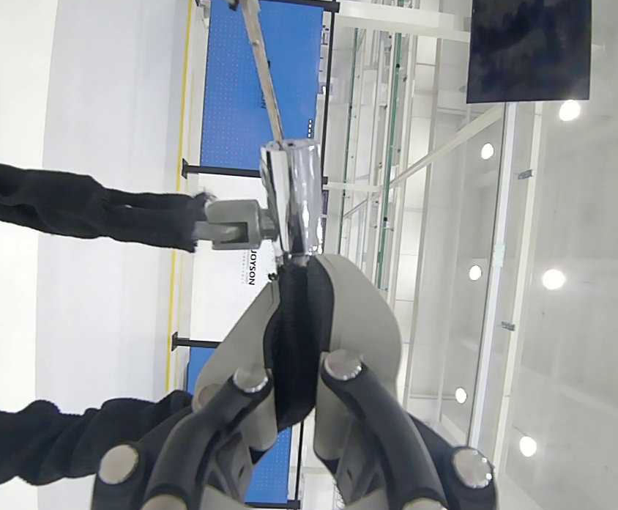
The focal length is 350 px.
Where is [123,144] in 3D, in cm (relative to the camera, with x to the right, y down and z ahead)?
(-93.4, -55.2, 183.5)

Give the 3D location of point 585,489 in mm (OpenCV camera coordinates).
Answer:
(2970, 2499, 3374)

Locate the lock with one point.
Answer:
(294, 195)

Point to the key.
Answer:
(260, 63)

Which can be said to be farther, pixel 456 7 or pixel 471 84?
pixel 456 7

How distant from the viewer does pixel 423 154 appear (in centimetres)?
476.9

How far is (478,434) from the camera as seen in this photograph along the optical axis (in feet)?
12.341

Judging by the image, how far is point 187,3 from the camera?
2578mm

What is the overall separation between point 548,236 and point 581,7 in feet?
6.856

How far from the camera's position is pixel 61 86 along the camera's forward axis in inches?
52.55

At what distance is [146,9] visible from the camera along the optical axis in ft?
6.458

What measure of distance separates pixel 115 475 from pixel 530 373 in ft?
15.295

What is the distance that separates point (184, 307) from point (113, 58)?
5.778ft

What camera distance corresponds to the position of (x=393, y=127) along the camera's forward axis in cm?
485.5

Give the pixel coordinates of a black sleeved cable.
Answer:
(19, 207)

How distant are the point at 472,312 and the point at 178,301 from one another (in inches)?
129.03

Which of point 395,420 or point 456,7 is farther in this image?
point 456,7

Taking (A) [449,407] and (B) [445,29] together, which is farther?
(A) [449,407]

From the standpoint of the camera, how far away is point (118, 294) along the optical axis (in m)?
1.843

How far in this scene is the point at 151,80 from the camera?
82.78 inches
